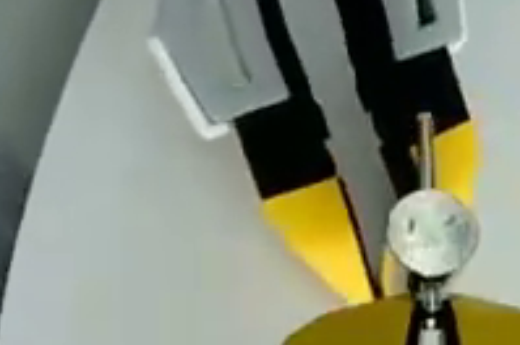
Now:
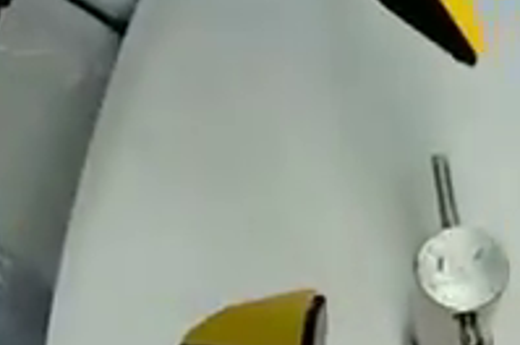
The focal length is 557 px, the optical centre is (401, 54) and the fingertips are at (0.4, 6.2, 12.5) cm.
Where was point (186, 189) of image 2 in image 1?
[173, 99]
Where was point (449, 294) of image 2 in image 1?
[416, 257]
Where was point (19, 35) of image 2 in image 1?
out of view
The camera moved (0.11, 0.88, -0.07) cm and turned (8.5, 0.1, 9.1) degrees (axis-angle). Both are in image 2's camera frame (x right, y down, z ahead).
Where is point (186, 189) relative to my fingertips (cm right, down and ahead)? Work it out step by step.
Same point in image 1: (173, 99)
Lens distortion: too large to triangulate
Depth by eye ≈ 19.3 cm
Right of the camera ≈ -8.0 cm
Down from the camera ≈ 5.0 cm
From the fingertips = (right, down, depth) - fingertips = (-8.0, 5.0, 19.3) - (0.4, 6.2, 12.5) = (-8.4, -1.2, 6.8) cm
Would the fingertips close on that exact spot? no
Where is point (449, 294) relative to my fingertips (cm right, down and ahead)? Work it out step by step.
Same point in image 1: (416, 257)
Lens distortion: too large to triangulate
Depth by eye ≈ 10.1 cm
Right of the camera ≈ 0.9 cm
Down from the camera ≈ 4.7 cm
From the fingertips = (right, down, depth) - fingertips = (0.9, 4.7, 10.1) - (0.4, 6.2, 12.5) = (0.5, -1.5, -2.4) cm
Would the fingertips close on that exact spot? maybe
